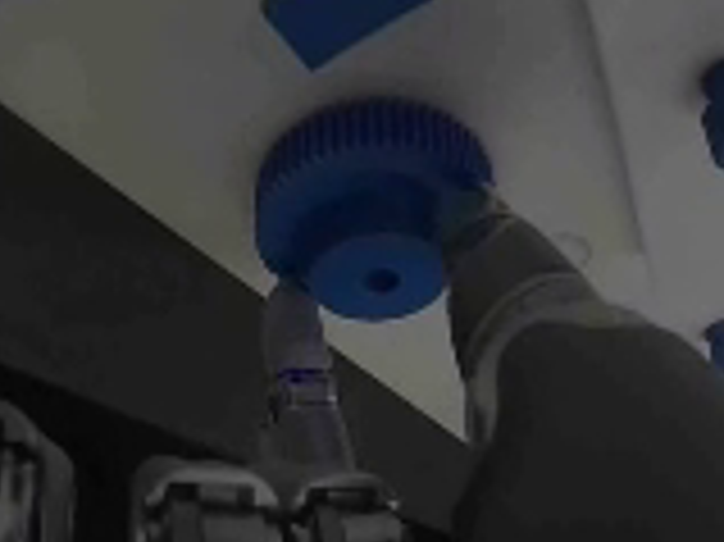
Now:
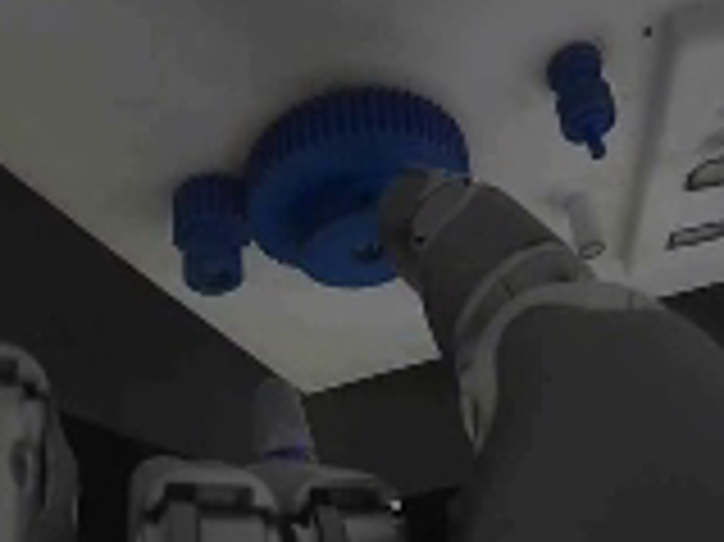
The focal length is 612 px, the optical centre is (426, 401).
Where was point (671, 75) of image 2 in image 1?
out of view
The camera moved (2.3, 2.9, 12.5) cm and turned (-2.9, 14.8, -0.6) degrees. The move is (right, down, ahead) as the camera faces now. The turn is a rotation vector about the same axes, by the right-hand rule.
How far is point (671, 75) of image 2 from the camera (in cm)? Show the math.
In image 1: out of view, so can't triangulate
Estimated depth ≈ 13.5 cm
